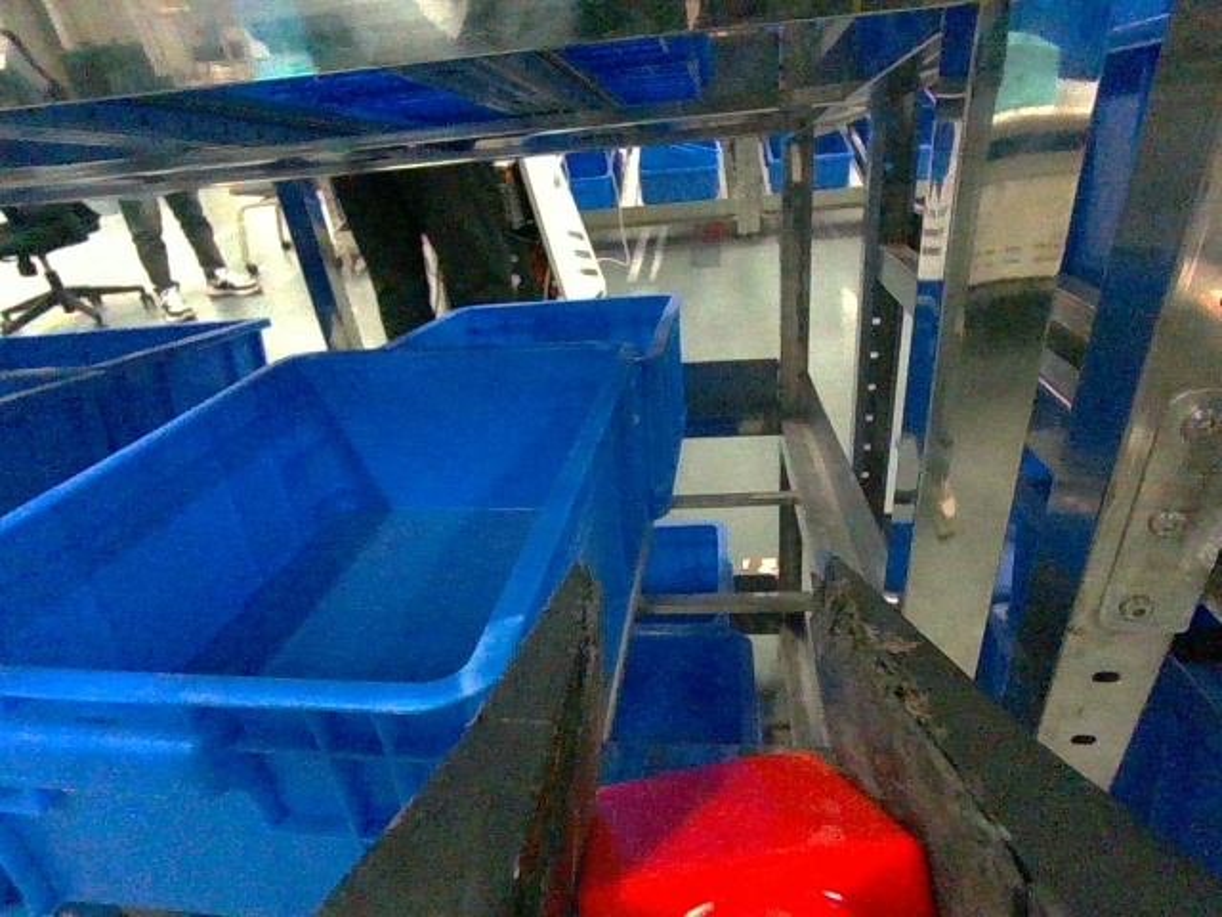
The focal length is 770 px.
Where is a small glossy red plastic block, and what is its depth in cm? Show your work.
Position in the image: (755, 841)
Edges: (592, 833), (909, 833)
Apparent size = 909 - 592 = 317 px
Actual size ~ 3.2 cm
Distance = focal length * actual size / apparent size = 770 * 3.2 / 317 = 7.8 cm
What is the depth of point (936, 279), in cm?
27.1
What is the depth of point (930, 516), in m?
0.314
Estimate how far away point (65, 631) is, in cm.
46.2
